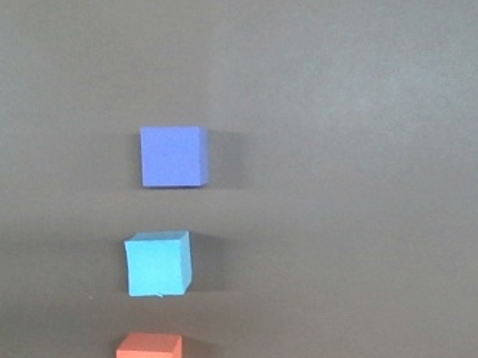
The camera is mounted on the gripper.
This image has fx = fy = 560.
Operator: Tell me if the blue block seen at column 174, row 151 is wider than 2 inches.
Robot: Yes
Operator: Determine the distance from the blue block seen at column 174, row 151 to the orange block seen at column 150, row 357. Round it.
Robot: Approximately 9 inches
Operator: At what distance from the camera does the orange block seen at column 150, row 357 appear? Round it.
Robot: Approximately 24 inches
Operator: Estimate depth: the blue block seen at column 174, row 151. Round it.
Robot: Approximately 22 inches
